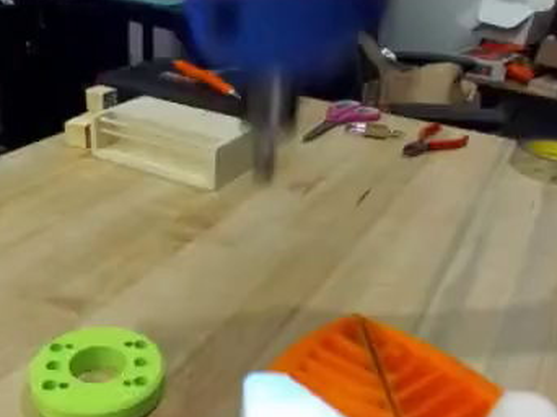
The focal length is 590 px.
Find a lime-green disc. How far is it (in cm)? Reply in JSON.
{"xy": [96, 368], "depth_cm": 41.3}
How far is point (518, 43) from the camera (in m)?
2.321
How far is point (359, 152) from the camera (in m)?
0.814
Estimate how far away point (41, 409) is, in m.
0.370
